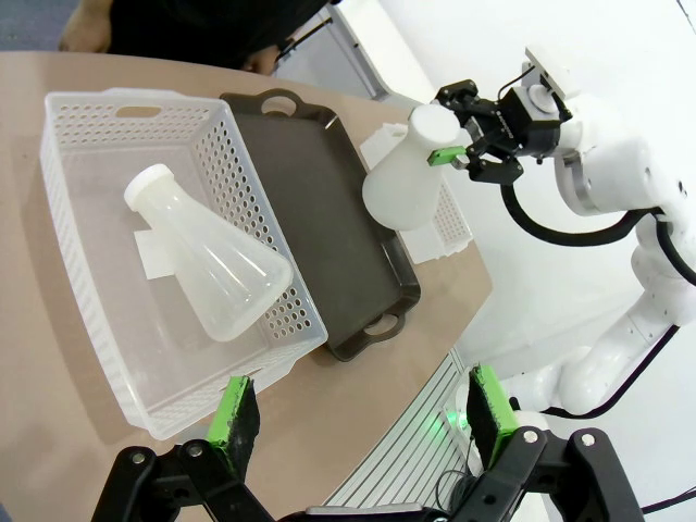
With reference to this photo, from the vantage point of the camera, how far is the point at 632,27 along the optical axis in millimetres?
1088

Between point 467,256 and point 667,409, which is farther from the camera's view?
point 667,409

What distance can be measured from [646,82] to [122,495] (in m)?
1.831

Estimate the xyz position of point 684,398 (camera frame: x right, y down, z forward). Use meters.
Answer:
(1.401, 0.505, 1.191)

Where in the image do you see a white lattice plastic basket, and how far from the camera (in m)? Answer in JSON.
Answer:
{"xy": [76, 163], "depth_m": 0.306}

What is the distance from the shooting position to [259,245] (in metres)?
0.369

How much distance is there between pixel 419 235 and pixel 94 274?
57.7cm

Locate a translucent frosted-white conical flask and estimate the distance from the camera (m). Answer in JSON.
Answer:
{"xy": [212, 273], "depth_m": 0.330}

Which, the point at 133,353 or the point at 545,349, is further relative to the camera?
the point at 545,349

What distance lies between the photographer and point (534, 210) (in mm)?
1500

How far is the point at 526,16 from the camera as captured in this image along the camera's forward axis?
1333 millimetres

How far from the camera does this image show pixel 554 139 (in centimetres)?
34.6

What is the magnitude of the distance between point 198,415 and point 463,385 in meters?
0.899

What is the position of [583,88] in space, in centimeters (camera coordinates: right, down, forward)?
(93.6, -78.6, 128.8)

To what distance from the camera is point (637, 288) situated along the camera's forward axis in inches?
51.58

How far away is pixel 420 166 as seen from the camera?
368 millimetres

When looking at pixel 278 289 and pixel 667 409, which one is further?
pixel 667 409

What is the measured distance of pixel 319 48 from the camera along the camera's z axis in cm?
199.3

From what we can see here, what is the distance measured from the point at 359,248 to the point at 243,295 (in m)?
0.338
